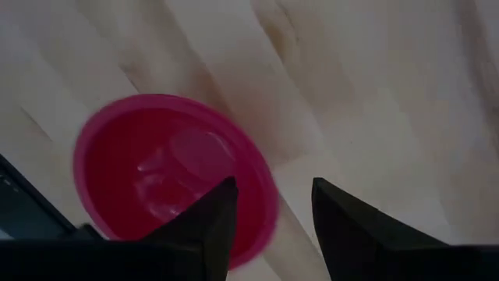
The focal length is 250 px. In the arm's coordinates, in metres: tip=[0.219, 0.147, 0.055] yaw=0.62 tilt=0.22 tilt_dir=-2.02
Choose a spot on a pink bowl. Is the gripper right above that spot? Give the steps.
Pink bowl: pixel (162, 171)
Where the gripper would land: (287, 129)
Offset right in the image ≈ -0.074 m
Offset up in the image ≈ -0.022 m
Image right, in the arm's axes = (cos(yaw), sin(yaw)) = (cos(0.62), sin(0.62)) = (0.814, 0.581)
Image up, in the arm's axes = (-sin(yaw), cos(yaw)) = (-0.581, 0.814)
Move = offset right × image right + offset up × image up = -0.074 × (0.814, 0.581) + (-0.022) × (-0.581, 0.814) = (-0.047, -0.061) m
New position = tip + move = (0.219, 0.147) + (-0.047, -0.061) = (0.172, 0.086) m
Length of the move = √((-0.047)² + (-0.061)²) = 0.077 m
Lined up (within 0.02 m)? 0.077 ≥ 0.02, so no
